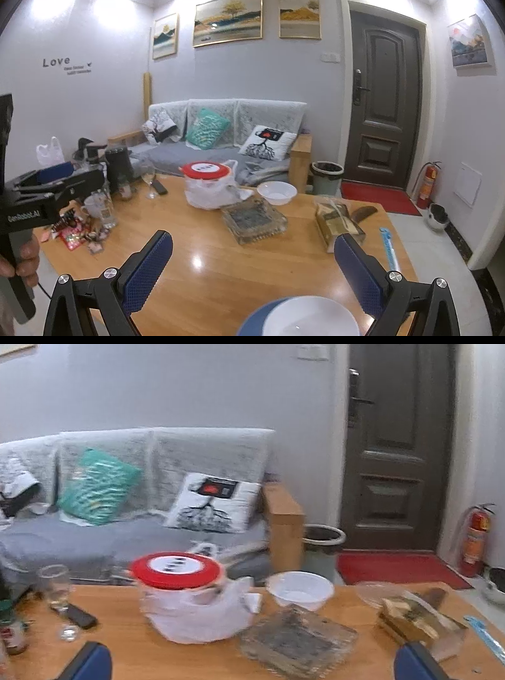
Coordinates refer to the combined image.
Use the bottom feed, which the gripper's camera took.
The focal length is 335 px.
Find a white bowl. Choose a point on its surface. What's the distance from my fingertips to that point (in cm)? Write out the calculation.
Where the fingertips would meet: at (252, 632), depth ~ 13.1 cm
White bowl: at (299, 589), depth ~ 76.3 cm
Ahead = object depth - fingertip depth = 76.3 - 13.1 = 63.2 cm
Right of the fingertips ~ 10.6 cm
Down from the fingertips ~ 6.8 cm
Distance = sqrt(ahead**2 + right**2 + down**2) = sqrt(63.2**2 + 10.6**2 + 6.8**2) = 64.4 cm
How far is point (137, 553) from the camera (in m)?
1.25
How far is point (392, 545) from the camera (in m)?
2.31
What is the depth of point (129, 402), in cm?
169.2
